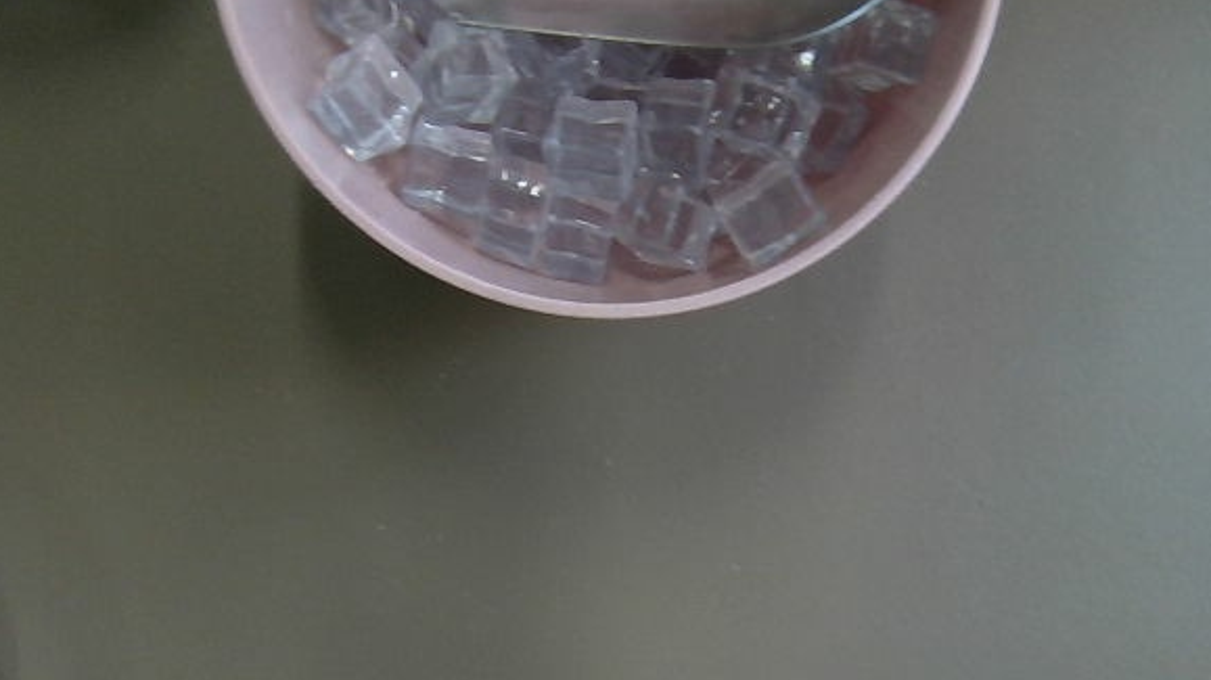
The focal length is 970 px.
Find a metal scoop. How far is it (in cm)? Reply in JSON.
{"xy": [653, 9], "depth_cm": 26.1}
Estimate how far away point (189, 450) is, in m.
0.340
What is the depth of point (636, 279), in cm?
29.2
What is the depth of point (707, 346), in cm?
33.9
